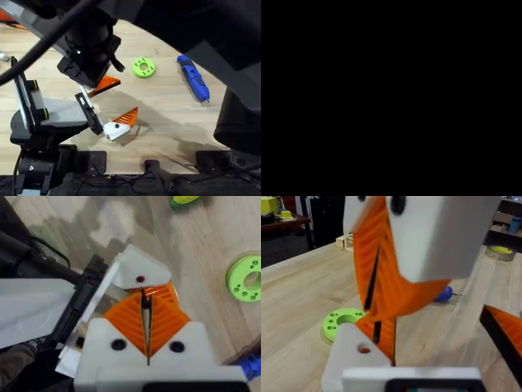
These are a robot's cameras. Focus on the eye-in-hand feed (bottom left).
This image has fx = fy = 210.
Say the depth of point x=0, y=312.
151 millimeters.
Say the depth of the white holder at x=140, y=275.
213 millimeters.
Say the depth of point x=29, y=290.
167 millimeters.
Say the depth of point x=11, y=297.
152 millimeters.
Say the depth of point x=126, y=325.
165 millimeters.
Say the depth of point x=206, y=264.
386 millimeters.
